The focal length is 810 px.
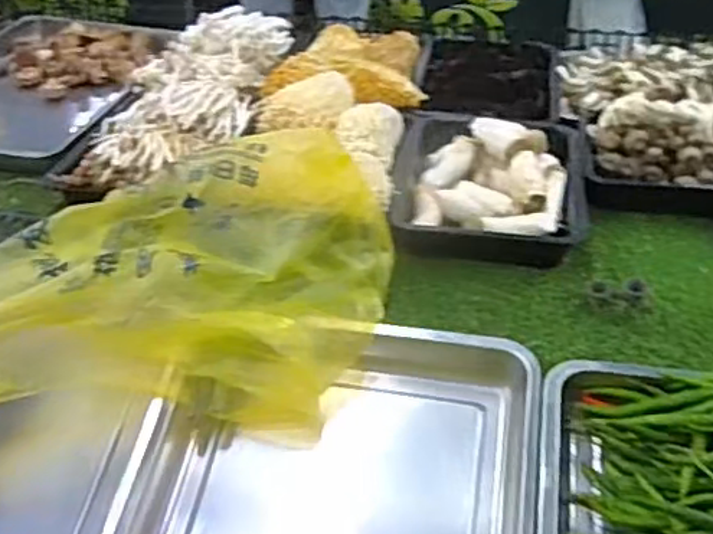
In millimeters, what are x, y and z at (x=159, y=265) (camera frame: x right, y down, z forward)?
(-214, -2, 865)

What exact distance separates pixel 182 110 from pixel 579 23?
4.698 ft

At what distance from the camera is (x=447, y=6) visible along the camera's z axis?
2.288 meters

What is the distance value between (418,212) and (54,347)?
493mm

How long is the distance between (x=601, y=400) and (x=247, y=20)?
991 mm

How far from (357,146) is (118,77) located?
0.659 m

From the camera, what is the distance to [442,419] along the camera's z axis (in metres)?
0.908

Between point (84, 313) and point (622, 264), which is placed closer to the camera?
point (84, 313)

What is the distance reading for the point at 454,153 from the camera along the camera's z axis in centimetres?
119.4

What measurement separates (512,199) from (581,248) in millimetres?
116

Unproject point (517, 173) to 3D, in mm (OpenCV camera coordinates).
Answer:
(217, -126, 1104)

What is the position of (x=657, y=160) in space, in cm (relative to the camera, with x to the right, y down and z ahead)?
(42.2, -15.0, 115.9)

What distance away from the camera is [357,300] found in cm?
93.9

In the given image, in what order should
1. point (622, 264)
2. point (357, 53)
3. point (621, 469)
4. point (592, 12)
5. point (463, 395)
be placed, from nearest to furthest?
point (621, 469), point (463, 395), point (622, 264), point (357, 53), point (592, 12)

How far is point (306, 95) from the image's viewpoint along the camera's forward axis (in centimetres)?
116.2

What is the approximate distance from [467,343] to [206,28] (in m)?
0.873

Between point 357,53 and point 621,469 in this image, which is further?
point 357,53

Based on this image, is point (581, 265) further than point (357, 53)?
No

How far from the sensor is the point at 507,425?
87.0cm

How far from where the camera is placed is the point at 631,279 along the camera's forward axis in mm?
993

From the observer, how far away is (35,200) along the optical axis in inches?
46.39

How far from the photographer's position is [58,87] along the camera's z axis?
1.489m

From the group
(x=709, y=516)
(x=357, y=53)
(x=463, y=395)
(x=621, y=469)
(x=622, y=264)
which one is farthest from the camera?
(x=357, y=53)
